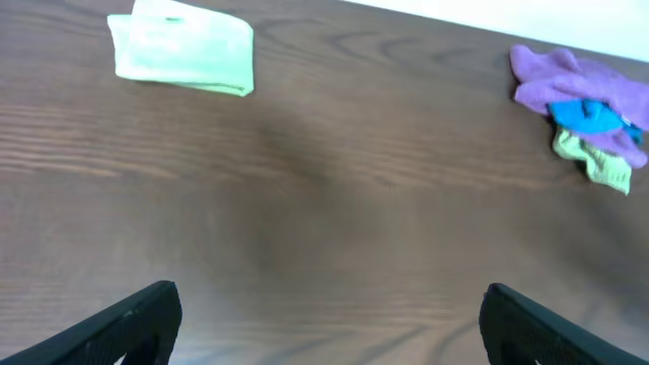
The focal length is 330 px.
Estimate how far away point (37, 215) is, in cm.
31.8
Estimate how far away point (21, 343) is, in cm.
28.0
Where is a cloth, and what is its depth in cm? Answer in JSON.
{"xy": [606, 166], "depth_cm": 55.2}
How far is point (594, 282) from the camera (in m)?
0.49
